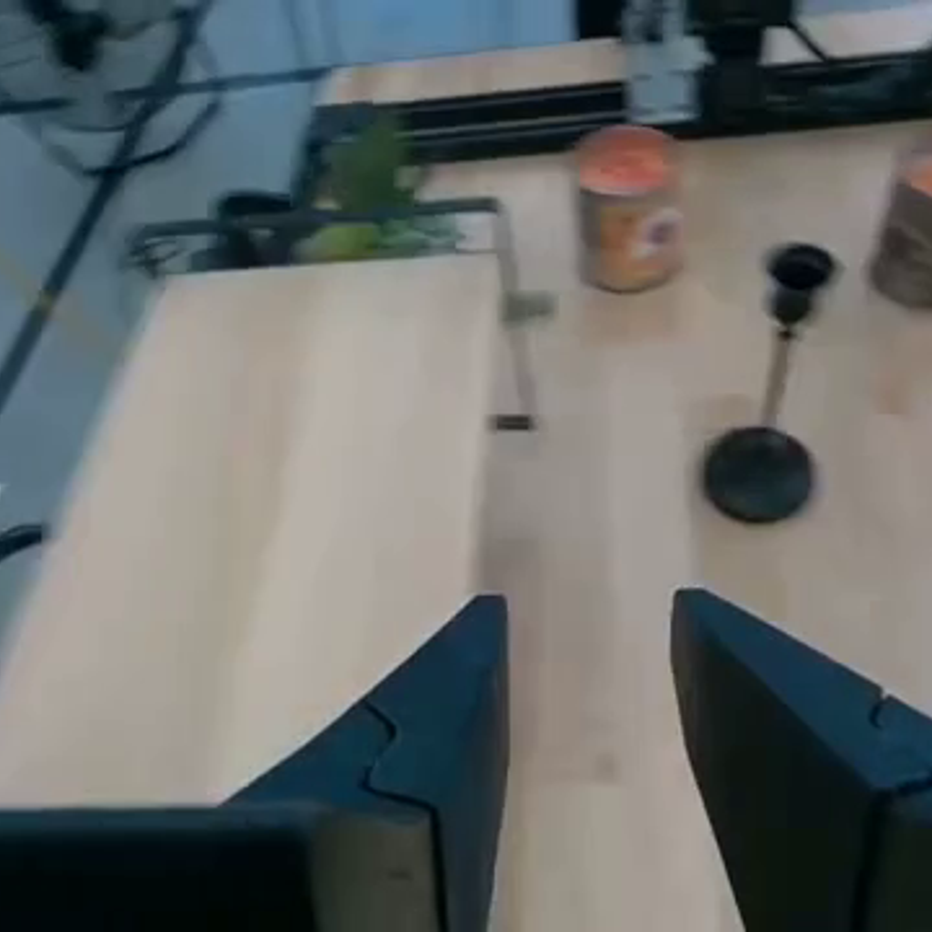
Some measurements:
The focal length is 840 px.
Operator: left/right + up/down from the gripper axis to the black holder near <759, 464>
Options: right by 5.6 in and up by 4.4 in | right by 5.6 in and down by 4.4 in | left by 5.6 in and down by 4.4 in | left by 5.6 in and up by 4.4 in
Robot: right by 5.6 in and down by 4.4 in
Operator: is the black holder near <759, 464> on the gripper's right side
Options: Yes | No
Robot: Yes
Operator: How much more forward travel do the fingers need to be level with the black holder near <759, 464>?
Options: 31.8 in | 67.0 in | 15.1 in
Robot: 15.1 in
